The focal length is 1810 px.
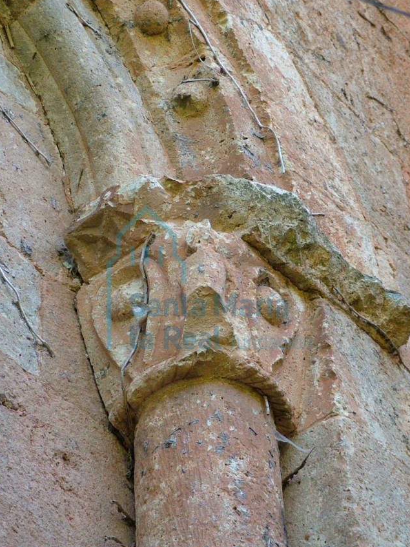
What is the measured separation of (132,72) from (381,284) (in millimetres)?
1289

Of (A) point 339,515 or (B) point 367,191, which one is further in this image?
(B) point 367,191

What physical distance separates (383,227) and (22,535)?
3244mm

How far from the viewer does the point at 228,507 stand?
378 centimetres

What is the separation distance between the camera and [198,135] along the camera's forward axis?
229 inches

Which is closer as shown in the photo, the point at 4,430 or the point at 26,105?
the point at 4,430

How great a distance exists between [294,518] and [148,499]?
0.40 metres

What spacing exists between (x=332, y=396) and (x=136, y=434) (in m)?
0.53

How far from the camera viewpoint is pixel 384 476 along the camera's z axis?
439 cm

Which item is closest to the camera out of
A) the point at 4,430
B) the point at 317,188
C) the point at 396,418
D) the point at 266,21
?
the point at 4,430

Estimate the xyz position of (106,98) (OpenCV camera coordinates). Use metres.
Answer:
(-0.31, -0.54, 5.62)

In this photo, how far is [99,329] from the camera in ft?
15.3

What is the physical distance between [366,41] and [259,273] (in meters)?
4.22

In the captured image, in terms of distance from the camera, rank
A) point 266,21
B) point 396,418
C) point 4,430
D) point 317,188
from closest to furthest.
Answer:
point 4,430 → point 396,418 → point 317,188 → point 266,21

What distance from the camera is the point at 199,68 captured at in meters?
6.02

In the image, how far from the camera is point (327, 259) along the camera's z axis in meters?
5.19

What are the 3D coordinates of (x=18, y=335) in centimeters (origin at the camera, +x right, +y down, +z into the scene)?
(-45, 15, 434)

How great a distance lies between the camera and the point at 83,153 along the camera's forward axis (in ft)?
18.1

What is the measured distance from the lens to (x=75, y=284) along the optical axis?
16.3ft

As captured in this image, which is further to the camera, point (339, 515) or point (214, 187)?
point (214, 187)

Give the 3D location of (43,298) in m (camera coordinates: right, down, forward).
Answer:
(-0.42, 0.06, 4.70)

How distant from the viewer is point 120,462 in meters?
4.39

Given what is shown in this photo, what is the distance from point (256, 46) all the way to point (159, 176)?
134 centimetres
